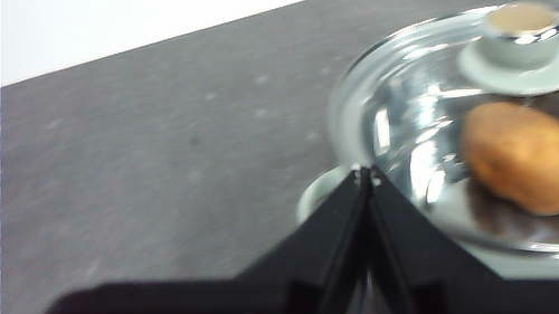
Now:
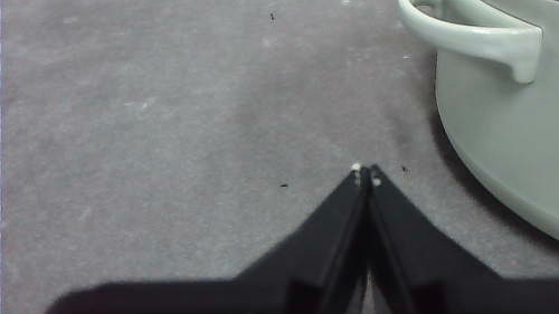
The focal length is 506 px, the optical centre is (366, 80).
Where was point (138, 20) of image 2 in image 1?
[63, 166]
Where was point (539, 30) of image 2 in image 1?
hidden
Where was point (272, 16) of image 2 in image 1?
[192, 140]
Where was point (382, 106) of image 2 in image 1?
hidden
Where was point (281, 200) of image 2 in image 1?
out of view
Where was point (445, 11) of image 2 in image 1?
hidden
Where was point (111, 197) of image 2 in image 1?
out of view
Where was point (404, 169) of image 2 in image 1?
hidden
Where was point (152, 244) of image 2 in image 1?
out of view
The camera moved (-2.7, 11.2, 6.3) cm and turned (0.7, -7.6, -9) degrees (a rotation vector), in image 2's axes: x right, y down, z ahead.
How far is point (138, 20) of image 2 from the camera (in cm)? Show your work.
In image 1: (63, 166)
Lens distortion: small
Corrected for the turn = (63, 166) rotated by (-0.7, 7.6, 9) degrees = (138, 126)
Shift in y = 126 − 20 = 106 px
Pixels from centre = 126 − 80 = 46 px
Depth = (focal length × move down − pixels from centre × move ahead) / shift = (506 × 11.2 − 46 × 6.3) / 106 = (5667.2 − 289.8) / 106 = 5377.4 / 106 = 50.7 cm
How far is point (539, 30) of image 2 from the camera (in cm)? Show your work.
In image 1: hidden, so can't triangulate
Depth ≈ 19.1 cm
